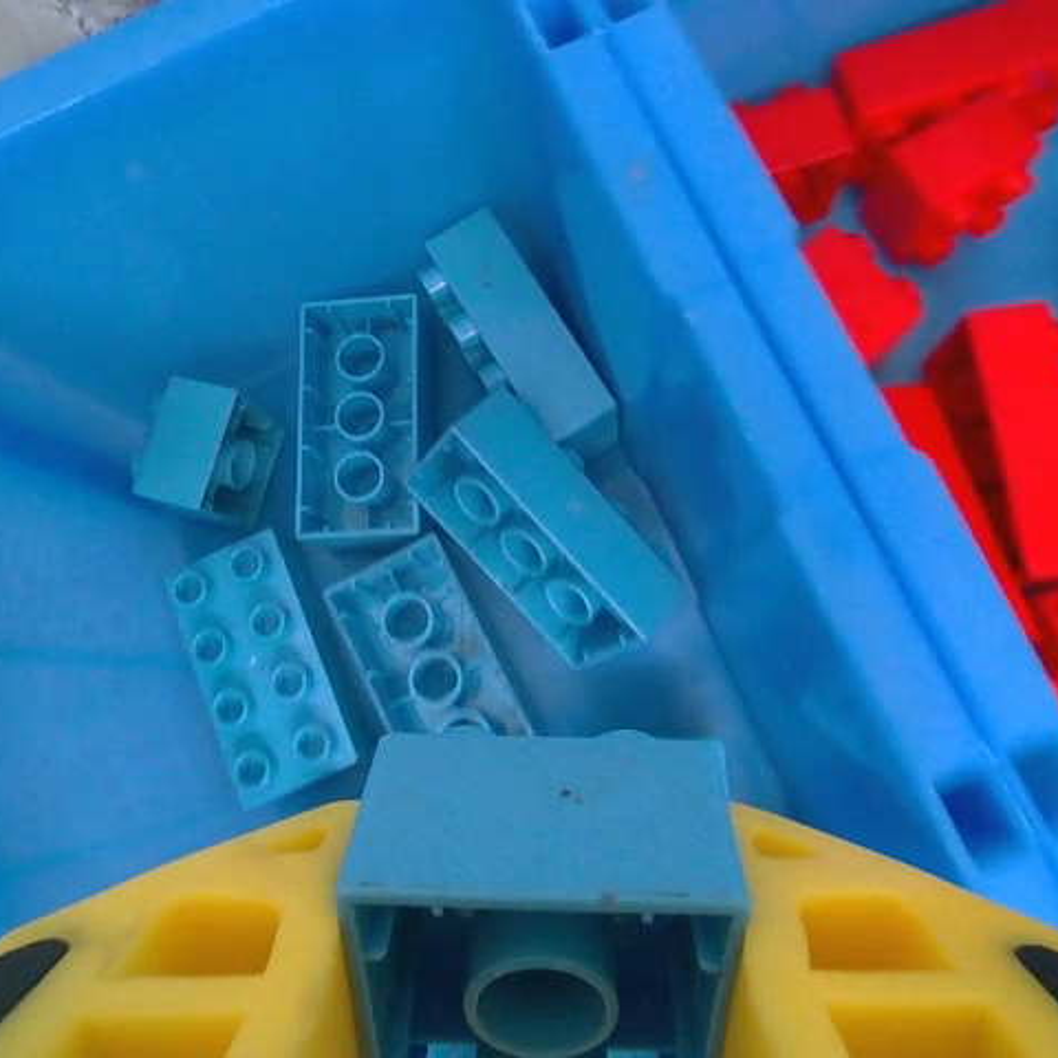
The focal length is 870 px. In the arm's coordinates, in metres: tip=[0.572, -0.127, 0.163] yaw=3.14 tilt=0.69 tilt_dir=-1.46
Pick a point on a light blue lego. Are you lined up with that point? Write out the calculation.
Light blue lego: at (543, 849)
Going straight down, the gripper lands at: (554, 832)
Error right in the image ≈ 0.003 m
Error up in the image ≈ 0.004 m
Image right, in the arm's axes = (cos(yaw), sin(yaw)) = (cos(3.14), sin(3.14)) = (-1.000, 0.002)
Image up, in the arm's axes = (-sin(yaw), cos(yaw)) = (-0.002, -1.000)
Move = error right * image right + error up * image up = 0.003 * (-1.000, 0.002) + 0.004 * (-0.002, -1.000) = (-0.003, -0.004) m
Target = tip + move = (0.572, -0.127) + (-0.003, -0.004) = (0.569, -0.131) m
Distance to move = sqrt((-0.003)^2 + (-0.004)^2) = 0.005 m
Lined up (within 0.02 m)? 0.005 < 0.02, so yes
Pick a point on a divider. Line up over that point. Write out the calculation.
Divider: at (757, 441)
Going straight down, the gripper lands at: (554, 832)
Error right in the image ≈ 0.029 m
Error up in the image ≈ 0.053 m
Image right, in the arm's axes = (cos(yaw), sin(yaw)) = (cos(3.14), sin(3.14)) = (-1.000, 0.002)
Image up, in the arm's axes = (-sin(yaw), cos(yaw)) = (-0.002, -1.000)
Move = error right * image right + error up * image up = 0.029 * (-1.000, 0.002) + 0.053 * (-0.002, -1.000) = (-0.029, -0.053) m
Target = tip + move = (0.572, -0.127) + (-0.029, -0.053) = (0.543, -0.180) m
Distance to move = sqrt((-0.029)^2 + (-0.053)^2) = 0.060 m
Lined up already (within 0.02 m)? 0.060 >= 0.02, so no
